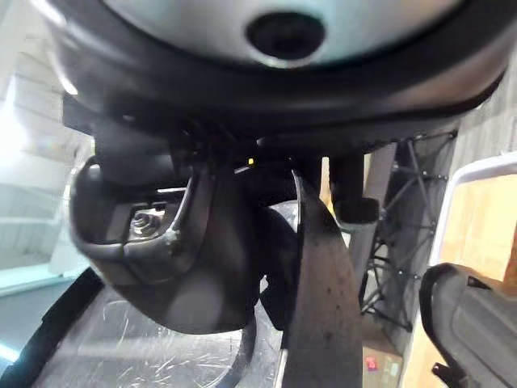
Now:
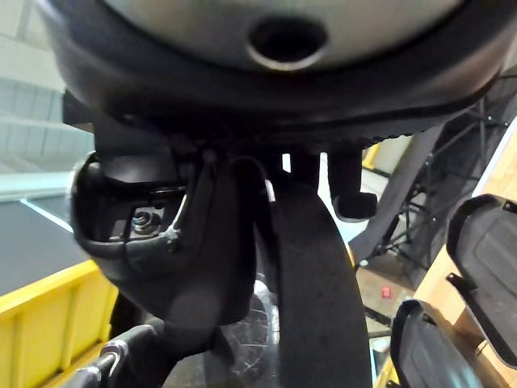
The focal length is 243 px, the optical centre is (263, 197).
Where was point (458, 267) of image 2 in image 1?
[440, 350]
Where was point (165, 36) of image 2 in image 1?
on the gripper
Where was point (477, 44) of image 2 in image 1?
on the gripper
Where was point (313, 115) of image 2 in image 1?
on the gripper
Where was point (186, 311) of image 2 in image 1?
on the gripper
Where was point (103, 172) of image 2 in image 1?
on the gripper
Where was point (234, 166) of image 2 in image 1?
moved
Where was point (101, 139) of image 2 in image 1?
on the gripper
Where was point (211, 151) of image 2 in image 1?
on the gripper
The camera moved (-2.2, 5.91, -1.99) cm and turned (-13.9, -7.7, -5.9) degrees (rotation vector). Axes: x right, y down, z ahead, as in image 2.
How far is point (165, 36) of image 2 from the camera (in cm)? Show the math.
In image 1: it moves with the camera, so can't triangulate
Estimated depth ≈ 4.2 cm
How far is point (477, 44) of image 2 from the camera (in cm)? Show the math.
In image 1: it moves with the camera, so can't triangulate
Estimated depth ≈ 4.3 cm
